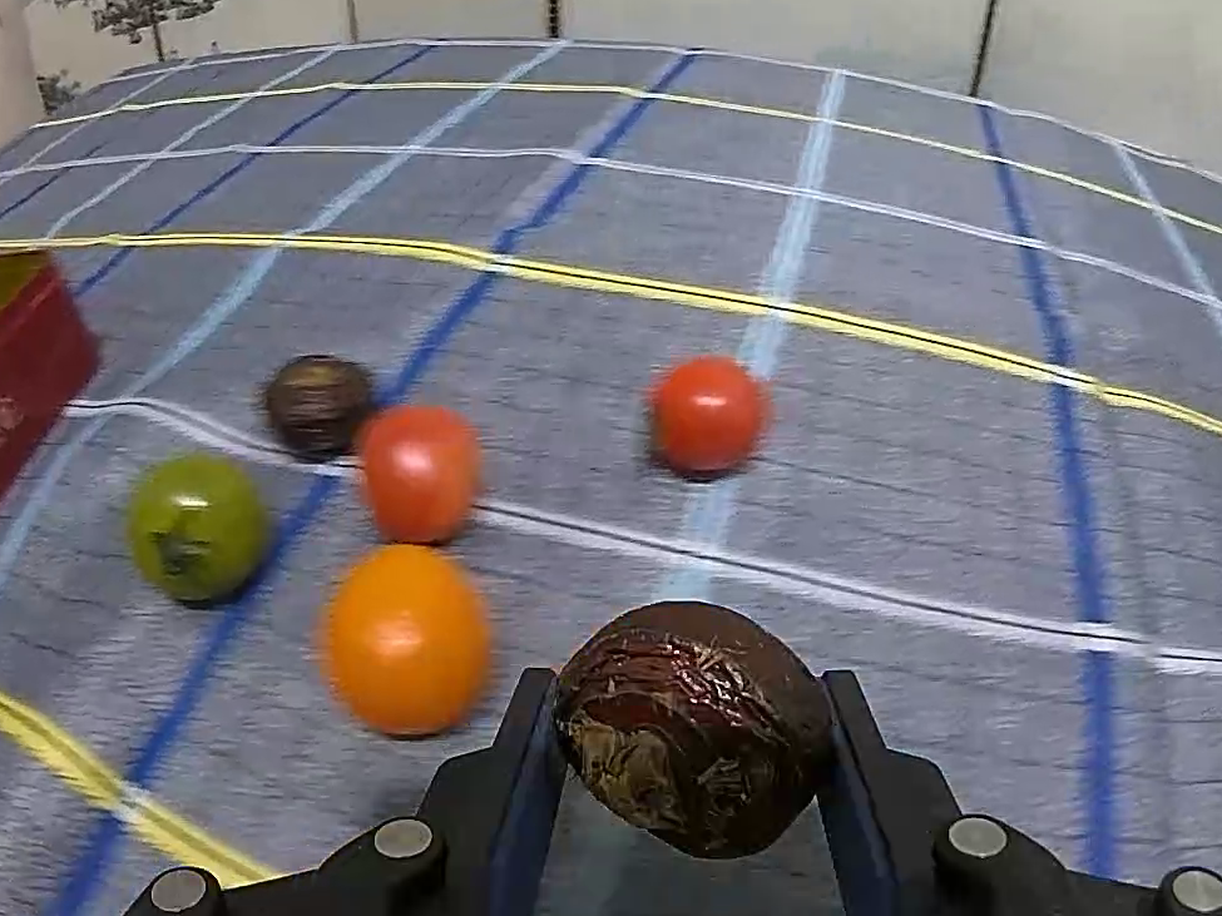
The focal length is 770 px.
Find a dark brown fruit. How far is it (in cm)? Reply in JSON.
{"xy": [687, 714], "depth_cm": 9.3}
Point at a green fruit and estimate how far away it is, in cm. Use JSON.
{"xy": [199, 528], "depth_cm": 15.2}
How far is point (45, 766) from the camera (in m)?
0.121
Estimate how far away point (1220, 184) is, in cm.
43.2
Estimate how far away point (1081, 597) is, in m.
0.182
